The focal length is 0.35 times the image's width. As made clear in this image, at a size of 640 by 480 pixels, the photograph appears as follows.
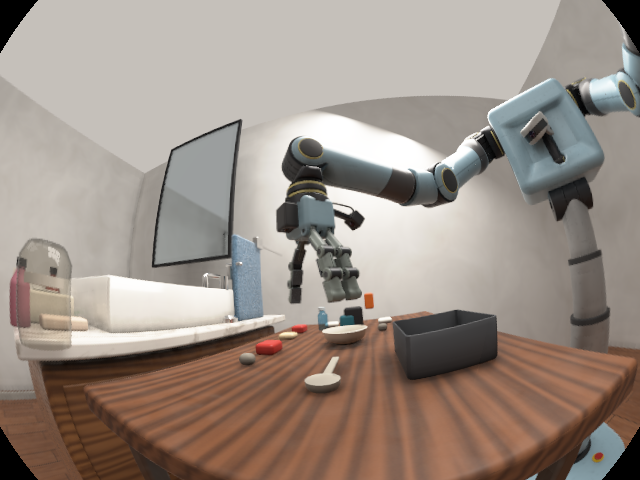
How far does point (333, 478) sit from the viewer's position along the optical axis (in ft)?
0.259

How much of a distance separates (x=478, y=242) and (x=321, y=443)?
1.680m

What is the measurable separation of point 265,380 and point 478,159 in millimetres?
723

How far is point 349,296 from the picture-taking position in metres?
0.251

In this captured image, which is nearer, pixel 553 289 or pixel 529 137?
pixel 529 137

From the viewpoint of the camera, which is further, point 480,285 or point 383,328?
point 480,285

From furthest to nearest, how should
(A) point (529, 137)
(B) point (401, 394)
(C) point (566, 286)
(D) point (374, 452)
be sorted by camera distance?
(C) point (566, 286), (A) point (529, 137), (B) point (401, 394), (D) point (374, 452)

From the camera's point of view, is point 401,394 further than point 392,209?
No

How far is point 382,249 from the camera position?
4.865ft

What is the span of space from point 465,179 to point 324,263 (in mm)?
460

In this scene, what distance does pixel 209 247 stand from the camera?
138.5 cm

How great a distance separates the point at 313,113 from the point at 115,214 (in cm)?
254.4

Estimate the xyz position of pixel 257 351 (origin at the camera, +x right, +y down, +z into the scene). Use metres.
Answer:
(-0.134, 0.239, 0.425)

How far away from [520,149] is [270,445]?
2.593 ft

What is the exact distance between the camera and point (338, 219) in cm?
159.8

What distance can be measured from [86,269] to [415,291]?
3.074 metres

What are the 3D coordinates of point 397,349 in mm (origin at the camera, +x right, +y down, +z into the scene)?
(124, 175, 313)

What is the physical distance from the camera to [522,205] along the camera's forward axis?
4.260ft

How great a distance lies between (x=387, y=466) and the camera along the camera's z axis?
8.3 centimetres

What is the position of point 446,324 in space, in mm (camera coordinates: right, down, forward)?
(234, 156, 347)

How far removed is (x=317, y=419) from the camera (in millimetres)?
161

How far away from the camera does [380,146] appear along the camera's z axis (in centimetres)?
167.0

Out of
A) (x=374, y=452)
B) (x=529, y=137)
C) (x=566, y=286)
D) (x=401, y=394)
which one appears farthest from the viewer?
(x=566, y=286)
